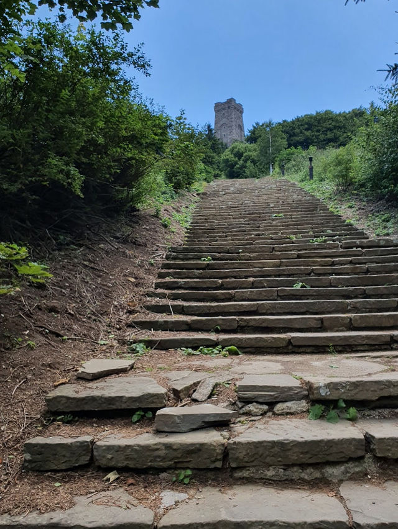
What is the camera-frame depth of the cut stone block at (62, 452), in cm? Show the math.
Edge pixels: (23, 454), (92, 453)
True size across the view ≈ 36.3 cm
Size in the image = √((92 − 23)² + (454 − 453)²) = 69 px
Focal length ≈ 350 px
Distance from the camera = focal length × true size / size in the image = 350 × 36.3 / 69 = 184.1 cm
